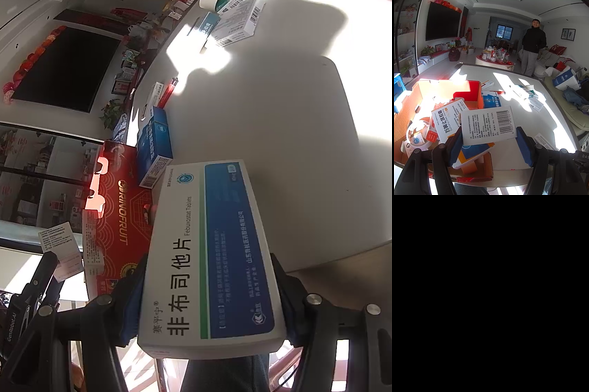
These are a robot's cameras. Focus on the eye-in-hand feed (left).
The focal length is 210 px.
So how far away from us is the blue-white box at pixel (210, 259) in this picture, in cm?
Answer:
about 9.9 centimetres
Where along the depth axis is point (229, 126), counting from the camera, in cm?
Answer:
about 20.4 centimetres
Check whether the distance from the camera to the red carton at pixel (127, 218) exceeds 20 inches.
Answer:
no
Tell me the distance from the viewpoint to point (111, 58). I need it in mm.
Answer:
about 2521 millimetres
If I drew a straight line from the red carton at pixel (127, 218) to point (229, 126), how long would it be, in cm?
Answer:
about 19.3 centimetres
